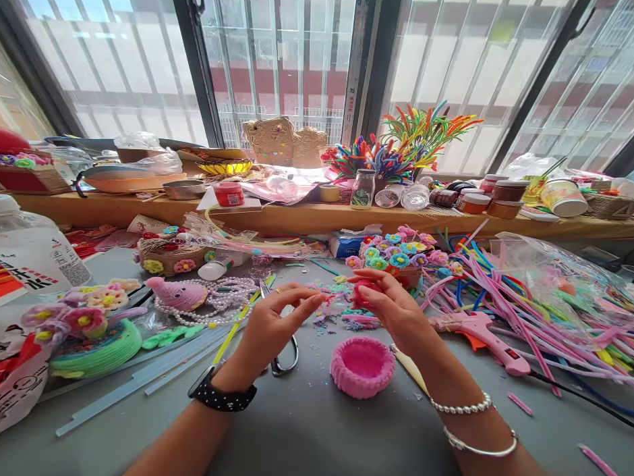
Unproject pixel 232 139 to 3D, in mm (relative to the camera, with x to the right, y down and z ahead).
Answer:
(-410, -638, 1050)

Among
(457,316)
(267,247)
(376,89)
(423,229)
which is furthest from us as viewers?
(376,89)

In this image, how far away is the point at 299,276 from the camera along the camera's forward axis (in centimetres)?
46.8

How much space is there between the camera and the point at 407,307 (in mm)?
213

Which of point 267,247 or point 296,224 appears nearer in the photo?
point 267,247

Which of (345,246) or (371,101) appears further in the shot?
(371,101)

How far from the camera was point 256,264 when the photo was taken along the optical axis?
479 millimetres

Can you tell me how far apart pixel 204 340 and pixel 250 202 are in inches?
14.85

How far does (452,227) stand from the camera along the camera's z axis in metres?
0.533

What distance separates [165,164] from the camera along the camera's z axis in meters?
0.634

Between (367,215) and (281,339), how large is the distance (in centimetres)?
41.2

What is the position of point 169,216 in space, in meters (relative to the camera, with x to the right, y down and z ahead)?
(-0.386, -0.076, 0.582)

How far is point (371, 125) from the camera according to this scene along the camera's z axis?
3.061 ft

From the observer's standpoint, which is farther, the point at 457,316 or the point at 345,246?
the point at 345,246

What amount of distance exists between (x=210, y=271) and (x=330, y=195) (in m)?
0.384

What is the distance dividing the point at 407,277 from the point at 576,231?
51.9 cm

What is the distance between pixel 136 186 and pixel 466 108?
54.33 inches

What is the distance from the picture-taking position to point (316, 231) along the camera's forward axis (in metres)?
0.569

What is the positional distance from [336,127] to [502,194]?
80.4 centimetres

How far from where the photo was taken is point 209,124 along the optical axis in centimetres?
98.1

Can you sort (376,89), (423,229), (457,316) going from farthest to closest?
(376,89) → (423,229) → (457,316)

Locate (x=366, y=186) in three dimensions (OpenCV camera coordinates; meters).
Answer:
(0.135, -0.183, 0.565)

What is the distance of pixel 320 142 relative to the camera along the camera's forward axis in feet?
3.288
